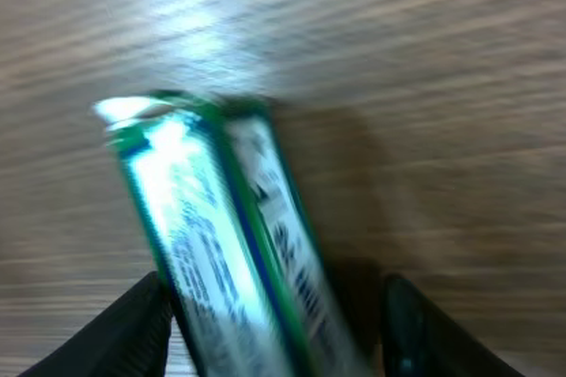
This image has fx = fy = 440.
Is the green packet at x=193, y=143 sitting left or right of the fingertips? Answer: left
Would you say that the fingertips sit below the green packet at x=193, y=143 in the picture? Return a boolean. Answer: True
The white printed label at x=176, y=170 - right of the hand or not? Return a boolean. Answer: False
